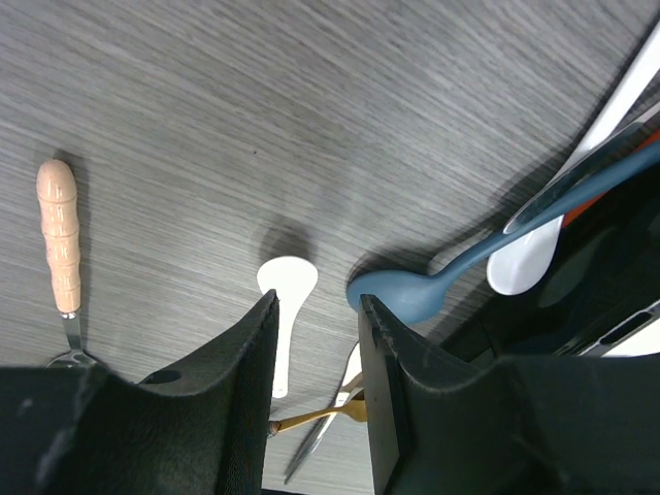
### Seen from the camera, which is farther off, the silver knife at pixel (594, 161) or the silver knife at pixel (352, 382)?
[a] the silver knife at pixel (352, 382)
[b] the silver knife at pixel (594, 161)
[a]

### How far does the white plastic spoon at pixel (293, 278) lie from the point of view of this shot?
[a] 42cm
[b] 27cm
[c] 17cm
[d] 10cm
[c]

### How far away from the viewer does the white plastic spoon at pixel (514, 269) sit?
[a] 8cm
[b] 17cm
[b]

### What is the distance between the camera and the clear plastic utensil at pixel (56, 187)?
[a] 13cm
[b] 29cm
[a]

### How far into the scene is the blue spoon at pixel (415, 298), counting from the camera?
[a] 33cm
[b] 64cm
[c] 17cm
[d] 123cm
[c]

